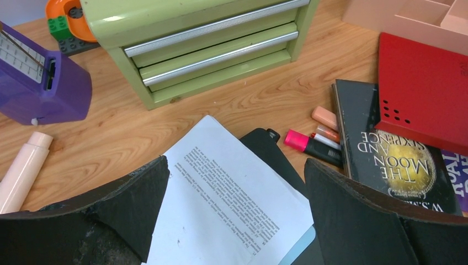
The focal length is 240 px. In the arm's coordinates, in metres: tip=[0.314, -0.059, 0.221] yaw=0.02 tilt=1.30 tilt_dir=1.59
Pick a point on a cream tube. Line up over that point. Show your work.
Cream tube: pixel (18, 179)
Going straight down, the gripper lands at: (237, 202)
Offset right in the image ≈ -0.301 m
Offset up in the image ≈ 0.026 m
Image right, in the arm's axes = (cos(yaw), sin(yaw)) = (cos(0.02), sin(0.02)) = (1.000, 0.020)
Image up, in the arm's axes = (-sin(yaw), cos(yaw)) = (-0.020, 1.000)
Move = offset right × image right + offset up × image up = -0.301 × (1.000, 0.020) + 0.026 × (-0.020, 1.000) = (-0.302, 0.020) m
Target = tip + move = (0.314, -0.059) + (-0.302, 0.020) = (0.012, -0.039) m
Distance to move = √((-0.302)² + 0.020²) = 0.303 m
Lined up before moving (within 0.02 m)? 0.303 ≥ 0.02, so no
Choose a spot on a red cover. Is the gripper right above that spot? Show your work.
Red cover: pixel (423, 71)
Going straight down, the gripper lands at: (237, 202)
Offset right in the image ≈ 0.317 m
Offset up in the image ≈ 0.219 m
Image right, in the arm's axes = (cos(yaw), sin(yaw)) = (cos(0.02), sin(0.02)) = (1.000, 0.020)
Image up, in the arm's axes = (-sin(yaw), cos(yaw)) = (-0.020, 1.000)
Move = offset right × image right + offset up × image up = 0.317 × (1.000, 0.020) + 0.219 × (-0.020, 1.000) = (0.313, 0.225) m
Target = tip + move = (0.314, -0.059) + (0.313, 0.225) = (0.627, 0.166) m
Distance to move = √(0.313² + 0.225²) = 0.385 m
Lined up (within 0.02 m)? 0.385 ≥ 0.02, so no
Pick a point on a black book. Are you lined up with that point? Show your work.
Black book: pixel (394, 164)
Going straight down, the gripper lands at: (237, 202)
Offset right in the image ≈ 0.220 m
Offset up in the image ≈ 0.052 m
Image right, in the arm's axes = (cos(yaw), sin(yaw)) = (cos(0.02), sin(0.02)) = (1.000, 0.020)
Image up, in the arm's axes = (-sin(yaw), cos(yaw)) = (-0.020, 1.000)
Move = offset right × image right + offset up × image up = 0.220 × (1.000, 0.020) + 0.052 × (-0.020, 1.000) = (0.219, 0.056) m
Target = tip + move = (0.314, -0.059) + (0.219, 0.056) = (0.533, -0.003) m
Distance to move = √(0.219² + 0.056²) = 0.226 m
Lined up (within 0.02 m)? 0.226 ≥ 0.02, so no
